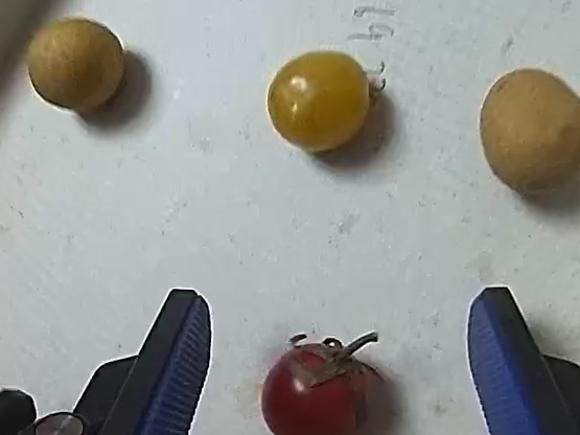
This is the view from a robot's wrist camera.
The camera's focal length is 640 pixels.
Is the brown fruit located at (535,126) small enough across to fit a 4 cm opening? Yes
